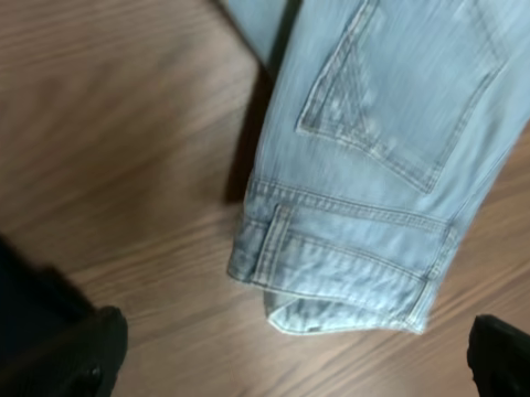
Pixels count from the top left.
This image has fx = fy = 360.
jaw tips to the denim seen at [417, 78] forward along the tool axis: 19.3 centimetres
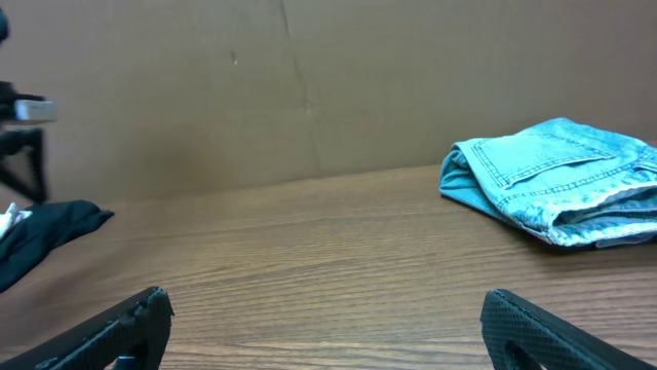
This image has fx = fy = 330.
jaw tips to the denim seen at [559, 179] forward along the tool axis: 27.6 centimetres
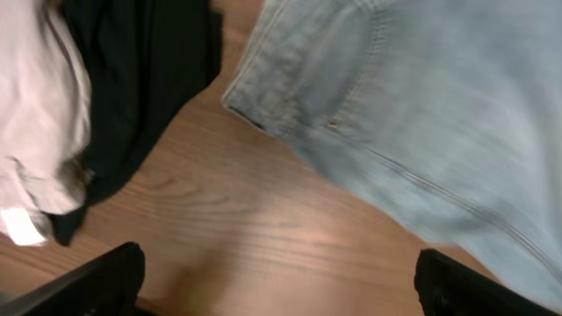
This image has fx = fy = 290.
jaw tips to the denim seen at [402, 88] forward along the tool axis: 17.8 centimetres
